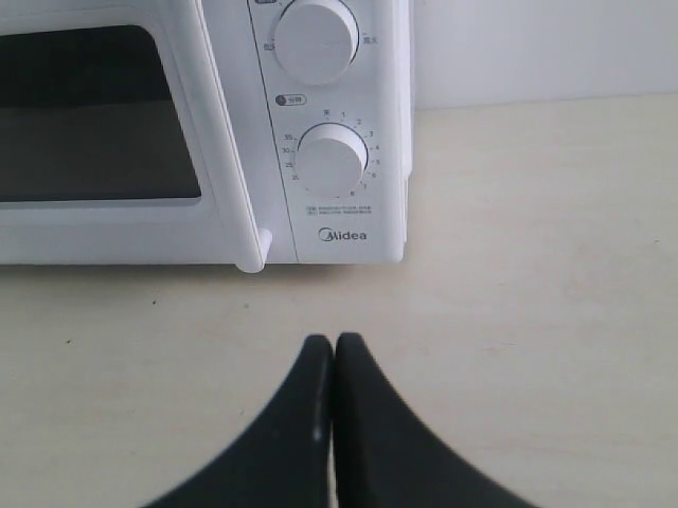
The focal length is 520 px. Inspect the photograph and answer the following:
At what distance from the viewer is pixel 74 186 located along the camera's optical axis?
0.405 metres

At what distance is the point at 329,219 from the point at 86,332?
20.5 cm

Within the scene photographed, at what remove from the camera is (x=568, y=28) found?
0.571m

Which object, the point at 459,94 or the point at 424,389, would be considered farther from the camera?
the point at 459,94

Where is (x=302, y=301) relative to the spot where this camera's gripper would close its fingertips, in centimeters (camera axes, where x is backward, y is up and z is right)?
(-27.7, -2.0, -2.6)

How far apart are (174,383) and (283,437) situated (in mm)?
298

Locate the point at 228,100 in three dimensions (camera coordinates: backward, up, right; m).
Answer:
(-0.327, 0.083, -0.068)

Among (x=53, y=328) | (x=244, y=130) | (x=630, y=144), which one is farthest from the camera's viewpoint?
(x=630, y=144)

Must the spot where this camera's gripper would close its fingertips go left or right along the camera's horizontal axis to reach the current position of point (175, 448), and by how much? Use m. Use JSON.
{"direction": "left", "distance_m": 0.094}

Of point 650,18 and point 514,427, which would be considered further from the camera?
point 650,18

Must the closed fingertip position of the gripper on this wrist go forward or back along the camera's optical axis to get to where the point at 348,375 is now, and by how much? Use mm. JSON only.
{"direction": "back", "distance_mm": 25}

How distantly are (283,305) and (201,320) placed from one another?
0.062m

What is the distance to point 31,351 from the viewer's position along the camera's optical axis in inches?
15.31

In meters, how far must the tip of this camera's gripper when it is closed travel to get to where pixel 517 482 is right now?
0.197

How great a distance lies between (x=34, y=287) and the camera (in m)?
0.453

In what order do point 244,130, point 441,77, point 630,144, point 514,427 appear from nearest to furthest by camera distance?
point 514,427, point 244,130, point 630,144, point 441,77

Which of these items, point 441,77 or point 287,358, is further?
point 441,77

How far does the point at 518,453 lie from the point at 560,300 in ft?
0.416

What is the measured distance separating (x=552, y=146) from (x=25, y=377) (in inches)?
20.12

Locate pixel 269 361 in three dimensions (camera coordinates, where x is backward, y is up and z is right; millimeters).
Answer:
(-352, -86, -46)

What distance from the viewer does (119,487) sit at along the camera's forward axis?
0.955ft

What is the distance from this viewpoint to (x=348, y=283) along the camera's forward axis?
0.408 meters

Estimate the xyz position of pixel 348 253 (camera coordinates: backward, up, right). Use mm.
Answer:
(-385, -15, 8)

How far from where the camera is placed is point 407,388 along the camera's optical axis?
1.052 ft

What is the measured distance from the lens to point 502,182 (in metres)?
0.500

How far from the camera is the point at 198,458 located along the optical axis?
0.982 ft

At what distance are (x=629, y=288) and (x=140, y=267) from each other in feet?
1.267
